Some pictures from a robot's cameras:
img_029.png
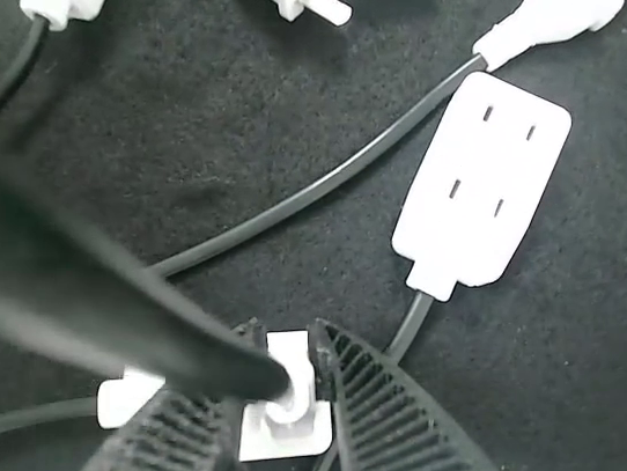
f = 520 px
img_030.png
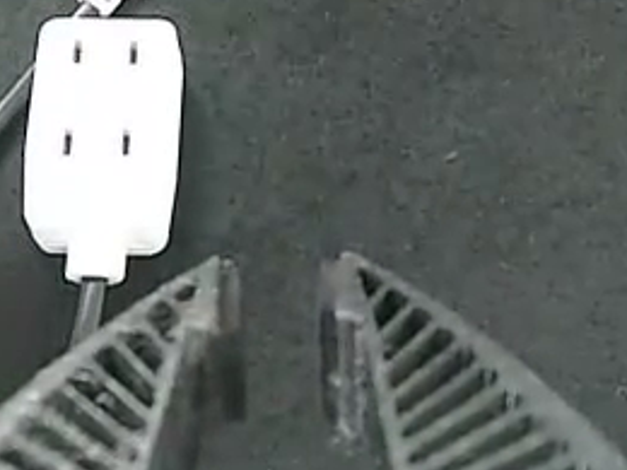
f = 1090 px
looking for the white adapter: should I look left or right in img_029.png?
Right.
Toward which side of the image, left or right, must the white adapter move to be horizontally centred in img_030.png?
Right.
